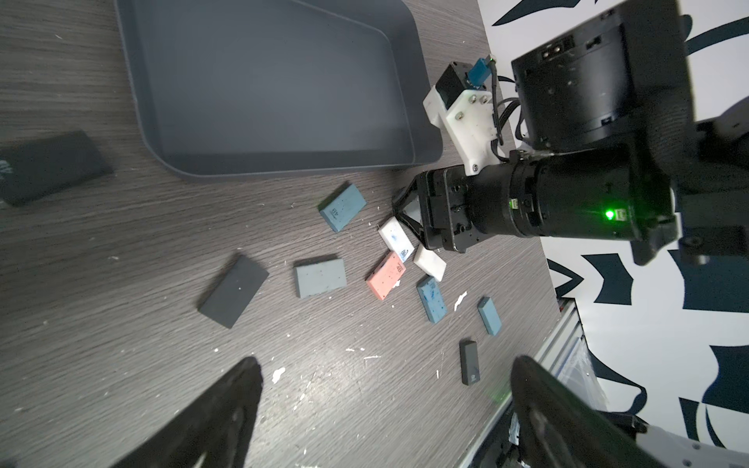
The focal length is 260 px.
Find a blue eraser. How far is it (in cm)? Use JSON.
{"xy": [347, 205], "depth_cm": 26.0}
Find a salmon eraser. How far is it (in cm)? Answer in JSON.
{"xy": [388, 272], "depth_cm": 27.9}
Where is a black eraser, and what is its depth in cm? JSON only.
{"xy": [232, 295], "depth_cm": 19.0}
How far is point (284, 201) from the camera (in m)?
0.233
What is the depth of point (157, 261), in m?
0.175
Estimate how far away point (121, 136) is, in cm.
17.4
